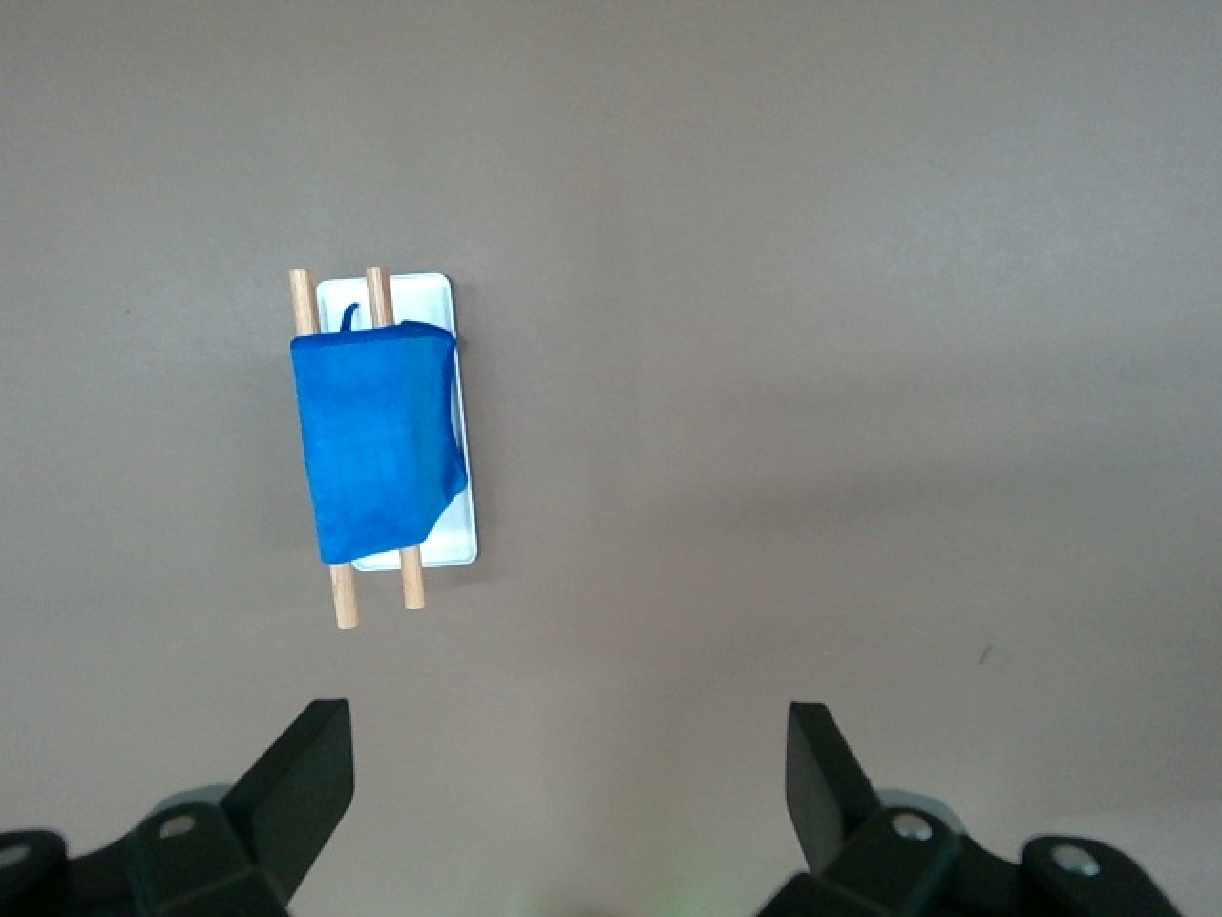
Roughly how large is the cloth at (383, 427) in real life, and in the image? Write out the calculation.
Physical size ≈ 15.1 cm
Endpoints: (371, 330), (399, 548)
Size in the image = sqrt((399 - 371)^2 + (548 - 330)^2) = 220 px
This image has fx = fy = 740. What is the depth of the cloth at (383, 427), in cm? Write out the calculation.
Depth = focal length * physical size / size in the image = 740 * 15.1 / 220 = 50.8 cm
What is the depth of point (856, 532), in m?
0.646
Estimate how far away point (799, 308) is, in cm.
61.0
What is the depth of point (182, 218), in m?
0.581
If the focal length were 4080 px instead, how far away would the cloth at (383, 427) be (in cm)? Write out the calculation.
Depth = focal length * physical size / size in the image = 4080 * 15.1 / 220 = 280.0 cm
